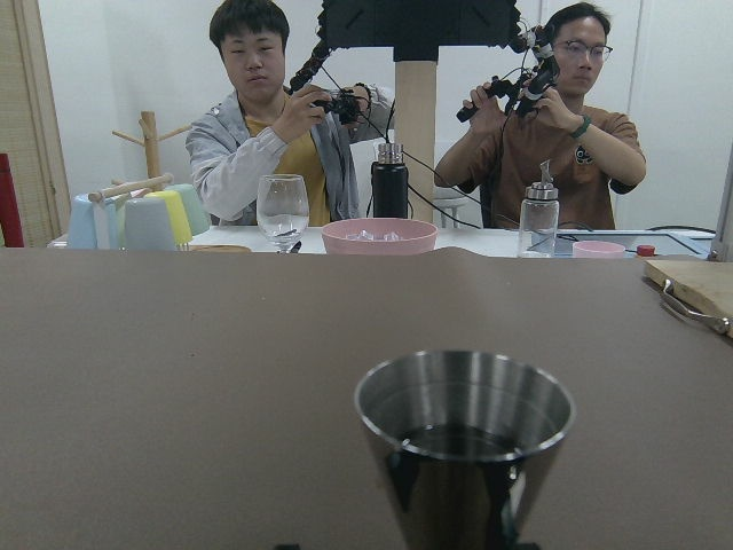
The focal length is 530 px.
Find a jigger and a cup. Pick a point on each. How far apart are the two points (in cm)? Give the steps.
Jigger: at (466, 426), depth ≈ 13.7 cm
Cup: at (149, 232), depth ≈ 78.2 cm
Gap across the image ≈ 36.1 cm
Depth gap = 78.2 - 13.7 = 64.5 cm
Distance = sqrt(gap across the image^2 + depth gap^2) = sqrt(36.1^2 + 64.5^2) = 73.9 cm
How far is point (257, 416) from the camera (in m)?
0.326
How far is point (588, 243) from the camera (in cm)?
86.3
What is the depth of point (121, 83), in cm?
249.9
